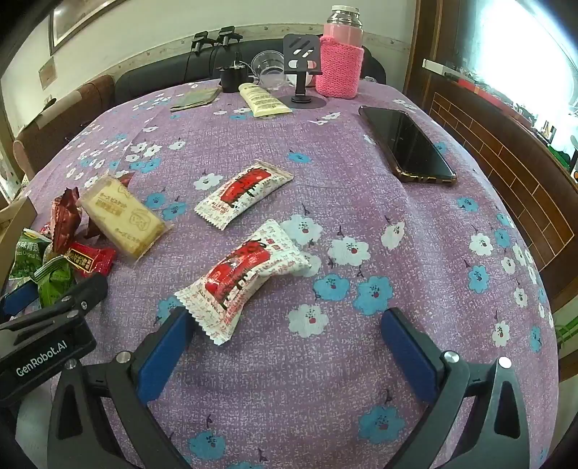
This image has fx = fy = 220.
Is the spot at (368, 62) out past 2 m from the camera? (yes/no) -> no
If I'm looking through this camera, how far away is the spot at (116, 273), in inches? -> 4.7 in
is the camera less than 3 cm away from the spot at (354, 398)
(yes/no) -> no
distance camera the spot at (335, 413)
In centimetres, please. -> 7.7 cm
